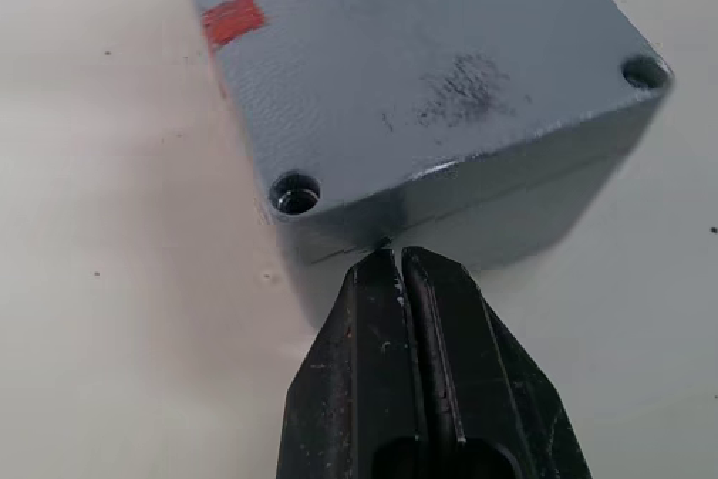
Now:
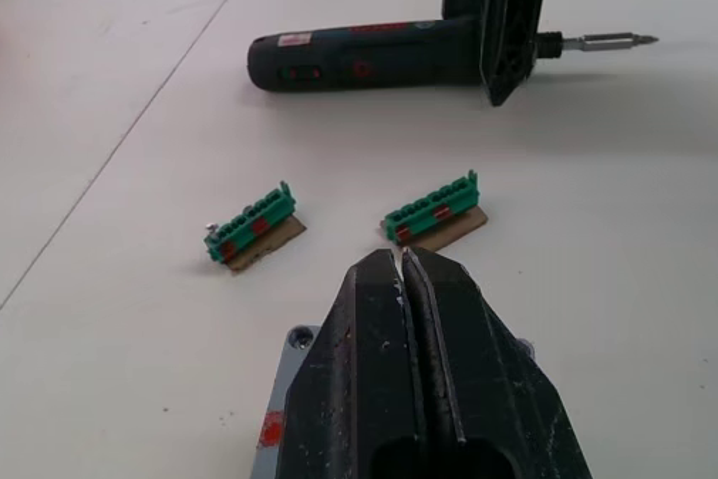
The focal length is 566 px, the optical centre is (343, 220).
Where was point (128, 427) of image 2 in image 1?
[59, 70]
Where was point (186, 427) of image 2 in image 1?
[133, 73]
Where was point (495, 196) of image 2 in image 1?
out of view
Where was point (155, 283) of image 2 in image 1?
out of view
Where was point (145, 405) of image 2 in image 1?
[81, 51]
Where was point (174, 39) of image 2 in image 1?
out of view
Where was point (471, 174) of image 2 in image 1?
out of view
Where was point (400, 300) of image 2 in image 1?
on the gripper
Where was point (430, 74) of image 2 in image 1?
out of view
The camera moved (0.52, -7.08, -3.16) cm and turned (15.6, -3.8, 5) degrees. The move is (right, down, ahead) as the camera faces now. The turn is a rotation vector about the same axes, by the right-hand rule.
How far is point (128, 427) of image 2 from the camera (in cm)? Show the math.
Same point in image 1: (59, 70)
Lens distortion: small
Without the rotation = (59, 70) rotated by (-15.6, 3.8, -5) degrees = (107, 251)
Shift in y = 251 - 427 = -176 px
Pixels from centre = 251 - 220 = 31 px
Depth = (focal length * move down - pixels from centre * move ahead) / shift = (566 * (-7.08) - 31 * (-3.16)) / (-176) = (-4007.28 - (-97.96)) / (-176) = -3909.32 / (-176) = 22.2 cm
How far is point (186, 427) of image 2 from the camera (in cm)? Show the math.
Same point in image 1: (133, 73)
Lens distortion: small
Without the rotation = (133, 73) rotated by (-15.6, 3.8, -5) degrees = (175, 248)
Shift in y = 248 - 427 = -179 px
Pixels from centre = 248 - 220 = 28 px
Depth = (focal length * move down - pixels from centre * move ahead) / shift = (566 * (-7.08) - 28 * (-3.16)) / (-179) = (-4007.28 - (-88.48)) / (-179) = -3918.8 / (-179) = 21.9 cm
